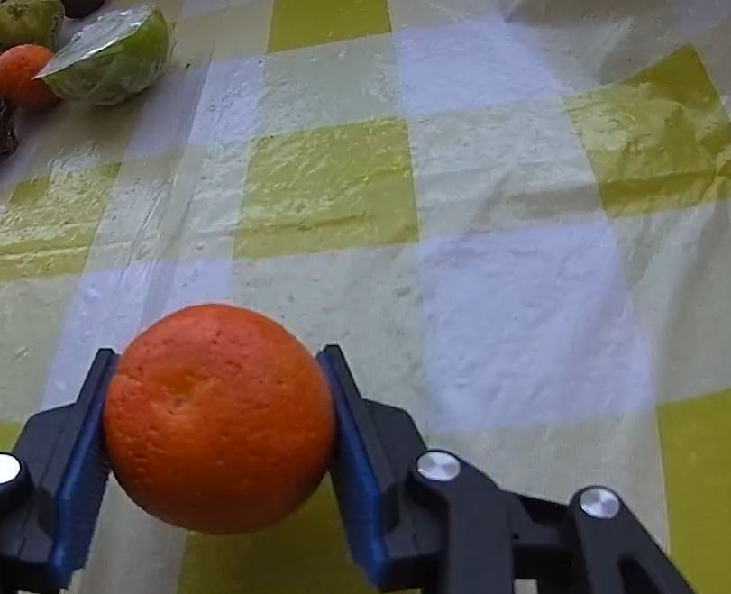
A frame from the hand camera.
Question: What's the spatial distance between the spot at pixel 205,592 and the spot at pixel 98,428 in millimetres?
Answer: roughly 52 mm

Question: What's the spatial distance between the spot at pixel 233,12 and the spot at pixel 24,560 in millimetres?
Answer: roughly 266 mm

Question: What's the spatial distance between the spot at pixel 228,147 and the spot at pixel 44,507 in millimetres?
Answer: roughly 152 mm

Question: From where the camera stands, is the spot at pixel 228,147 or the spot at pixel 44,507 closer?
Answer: the spot at pixel 44,507

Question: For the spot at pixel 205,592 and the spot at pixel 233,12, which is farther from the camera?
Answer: the spot at pixel 233,12

